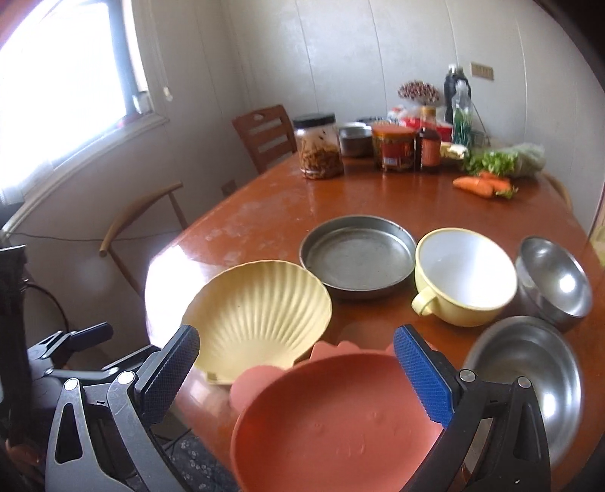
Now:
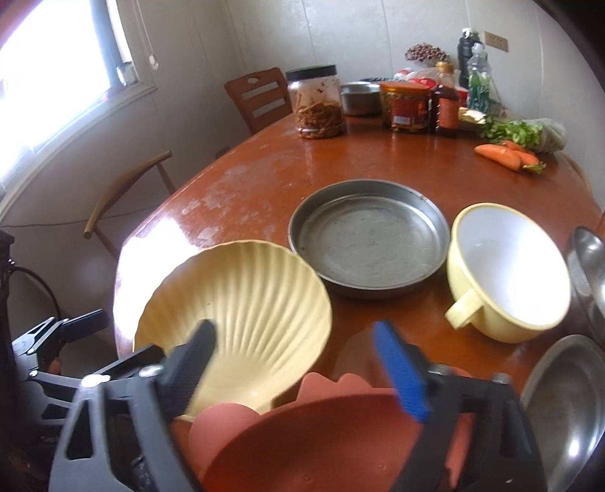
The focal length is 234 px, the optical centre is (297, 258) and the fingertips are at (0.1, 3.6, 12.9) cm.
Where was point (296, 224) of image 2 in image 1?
[304, 250]
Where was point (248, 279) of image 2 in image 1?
[270, 287]
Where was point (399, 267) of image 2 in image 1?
[380, 278]
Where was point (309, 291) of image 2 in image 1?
[316, 293]
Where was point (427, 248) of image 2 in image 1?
[402, 265]
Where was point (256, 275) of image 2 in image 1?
[276, 284]
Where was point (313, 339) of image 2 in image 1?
[318, 326]
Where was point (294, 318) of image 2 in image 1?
[305, 312]
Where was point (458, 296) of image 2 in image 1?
[420, 293]
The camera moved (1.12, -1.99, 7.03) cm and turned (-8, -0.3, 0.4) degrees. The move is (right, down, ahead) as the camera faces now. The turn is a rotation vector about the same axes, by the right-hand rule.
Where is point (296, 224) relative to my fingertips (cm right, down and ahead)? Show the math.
Match in image 1: (304, 250)
Lens distortion: small
Without the rotation = (304, 250) rotated by (8, 0.3, -0.4) degrees = (305, 217)
Disparity in x = 305 - 296 = 9 px, too small to triangulate
Depth by eye ~ 20.7 cm
Right of the camera = (x - centre x) * depth / focal length = (296 - 297) * 20.7 / 234 = -0.1 cm
Down from the camera = (y - centre y) * depth / focal length = (224 - 258) * 20.7 / 234 = -3.0 cm
Offset = (right, down, depth) - fingertips = (-0.1, -3.0, 20.7) - (0.1, 3.6, 12.9) = (-0.2, -6.6, 7.8) cm
Between the fingers? no
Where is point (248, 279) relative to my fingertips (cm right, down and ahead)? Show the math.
Match in image 1: (270, 287)
Lens distortion: small
Without the rotation = (270, 287) rotated by (8, 0.3, -0.4) degrees = (272, 254)
Disparity in y = 254 - 279 = -25 px
Pixels from centre = 254 - 258 = -4 px
Depth = (focal length * move down - pixels from centre * move ahead) / disparity = (234 * (-1.99) - (-4) * 7.03) / (-25) = (-465.66 - (-28.12)) / (-25) = -437.54 / (-25) = 17.5 cm
Right of the camera = (x - centre x) * depth / focal length = (248 - 297) * 17.5 / 234 = -3.7 cm
Down from the camera = (y - centre y) * depth / focal length = (279 - 258) * 17.5 / 234 = 1.6 cm
Offset = (right, down, depth) - fingertips = (-3.7, 1.6, 17.5) - (0.1, 3.6, 12.9) = (-3.8, -2.0, 4.6) cm
Between the fingers? no
